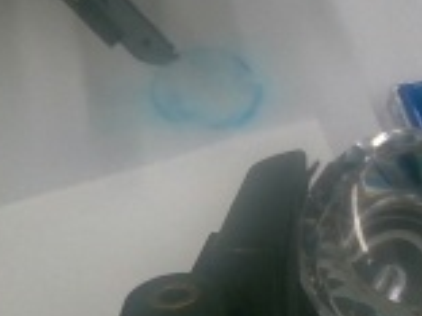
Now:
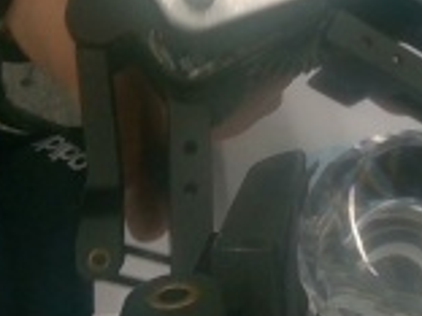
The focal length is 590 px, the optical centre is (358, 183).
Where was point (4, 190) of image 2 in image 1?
out of view
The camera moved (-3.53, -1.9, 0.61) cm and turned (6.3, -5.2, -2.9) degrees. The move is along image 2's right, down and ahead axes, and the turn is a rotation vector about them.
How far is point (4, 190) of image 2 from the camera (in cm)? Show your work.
In image 1: out of view, so can't triangulate
Estimated depth ≈ 27.5 cm
